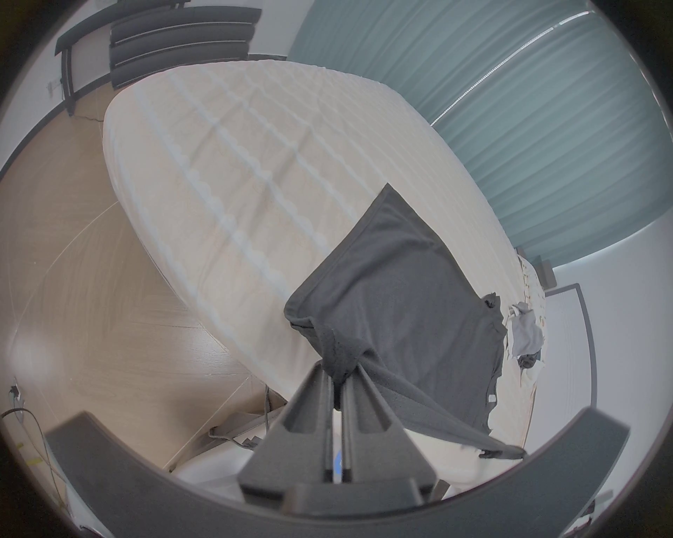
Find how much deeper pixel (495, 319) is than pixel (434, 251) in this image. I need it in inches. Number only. 3.4
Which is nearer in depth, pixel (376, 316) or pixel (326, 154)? pixel (376, 316)
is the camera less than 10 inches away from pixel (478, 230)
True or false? false
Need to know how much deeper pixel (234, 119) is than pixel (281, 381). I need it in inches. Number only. 1.7
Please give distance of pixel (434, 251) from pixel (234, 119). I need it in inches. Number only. 17.4
